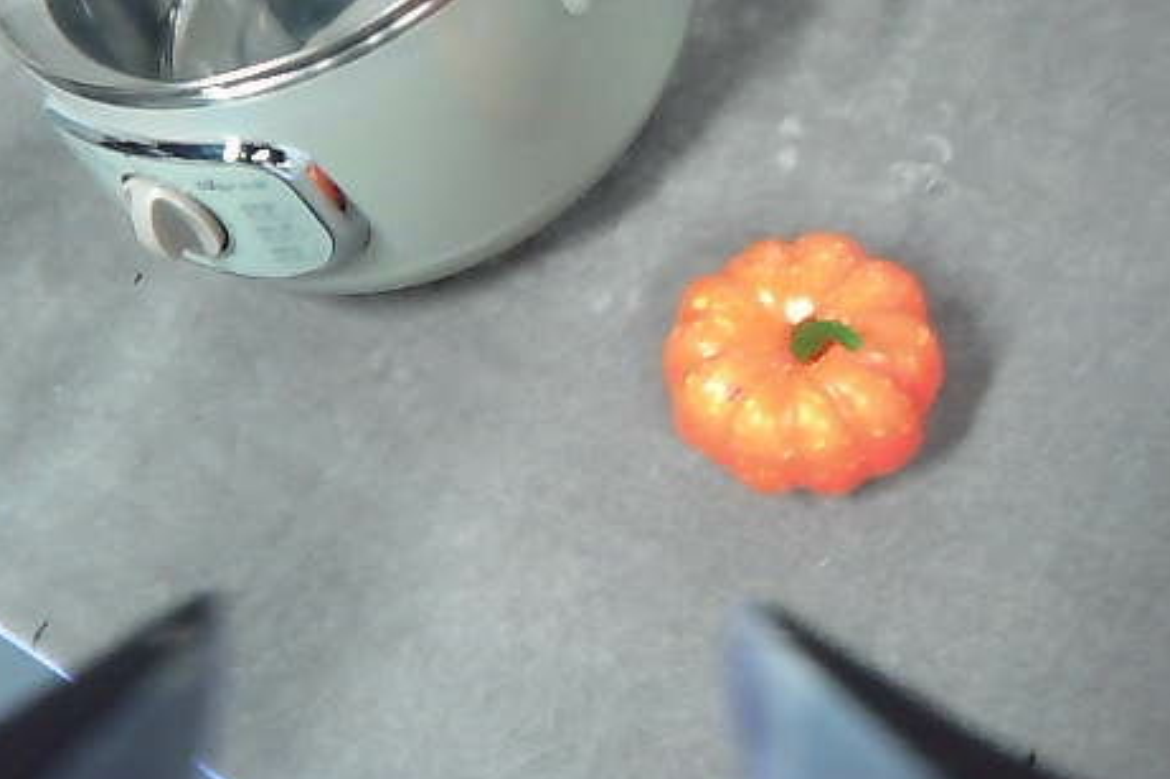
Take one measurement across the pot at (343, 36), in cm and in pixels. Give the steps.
Actual span ≈ 23.4 cm
Edges: (8, 43), (681, 43)
Span in the image = 681 - 8 = 673 px
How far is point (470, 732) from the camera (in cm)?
37.5
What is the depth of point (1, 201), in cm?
56.3
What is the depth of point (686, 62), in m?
0.458
